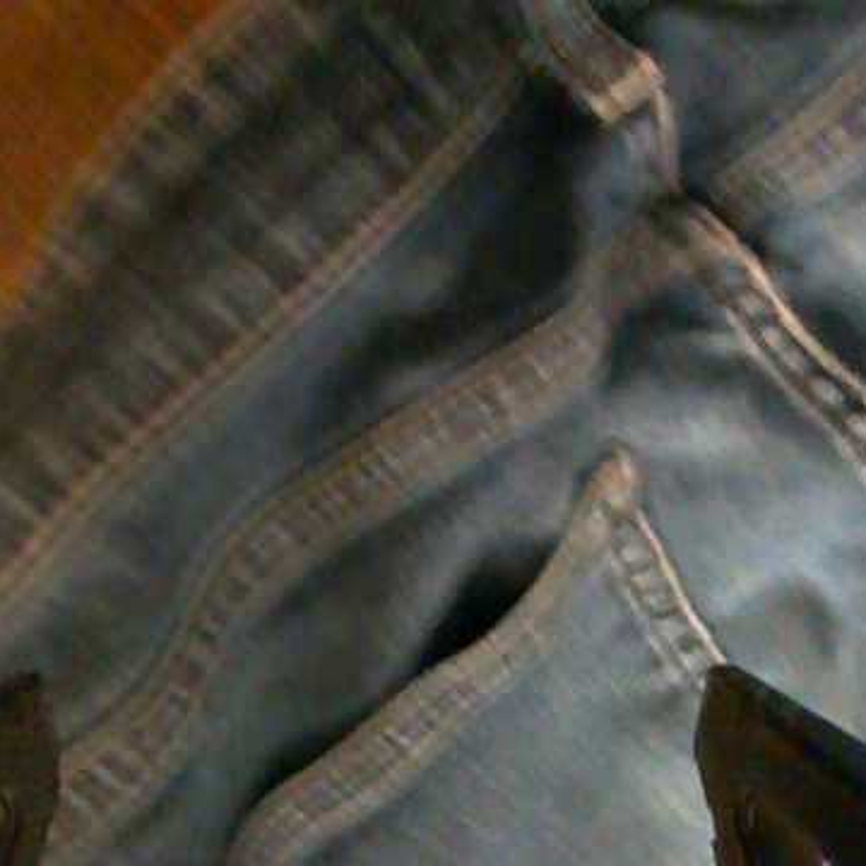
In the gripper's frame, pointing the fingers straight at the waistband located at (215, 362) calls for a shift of 1 in left and 1 in up.
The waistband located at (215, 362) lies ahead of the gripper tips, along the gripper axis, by 2 in.
